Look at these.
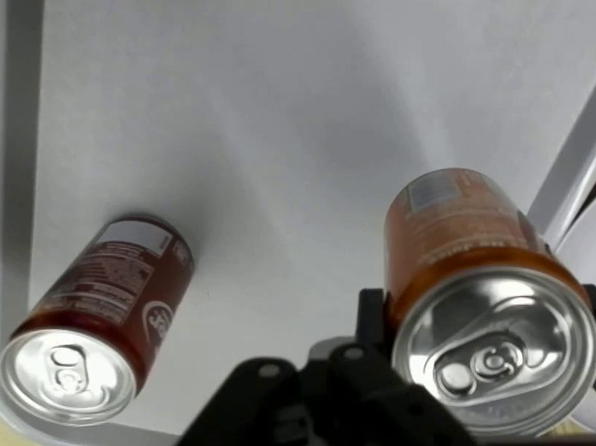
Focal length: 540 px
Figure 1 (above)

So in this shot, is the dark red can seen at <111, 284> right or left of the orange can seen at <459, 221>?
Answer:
left
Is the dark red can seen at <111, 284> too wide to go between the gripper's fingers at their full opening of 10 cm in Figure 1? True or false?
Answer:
false
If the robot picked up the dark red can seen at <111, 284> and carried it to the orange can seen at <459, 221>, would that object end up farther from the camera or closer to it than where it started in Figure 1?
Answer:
closer
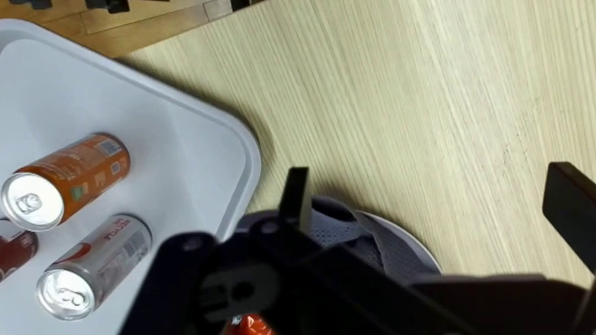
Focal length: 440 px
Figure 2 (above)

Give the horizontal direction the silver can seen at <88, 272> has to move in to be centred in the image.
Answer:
right
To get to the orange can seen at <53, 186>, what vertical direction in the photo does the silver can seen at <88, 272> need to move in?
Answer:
up
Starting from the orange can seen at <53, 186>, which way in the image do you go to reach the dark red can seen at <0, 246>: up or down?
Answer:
down
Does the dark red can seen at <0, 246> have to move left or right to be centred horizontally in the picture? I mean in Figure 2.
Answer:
right
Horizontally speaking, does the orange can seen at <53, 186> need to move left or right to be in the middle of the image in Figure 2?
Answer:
right
